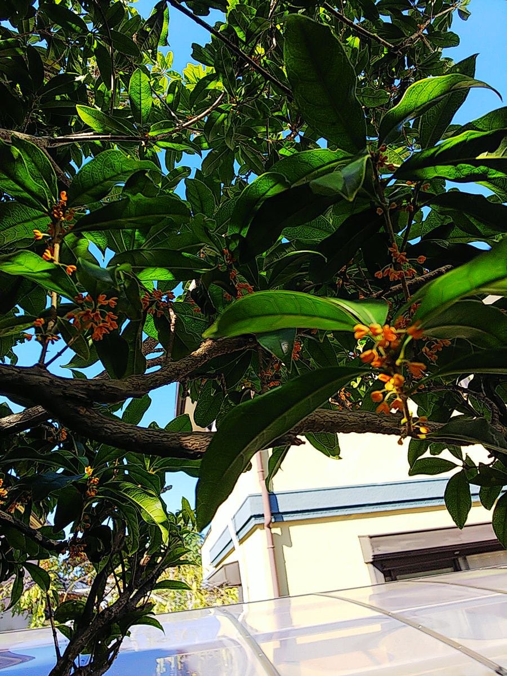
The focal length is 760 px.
depth at the green leaf at (293, 314) ... 408 mm.
the green leaf at (293, 314) real-world length ... 100 mm.
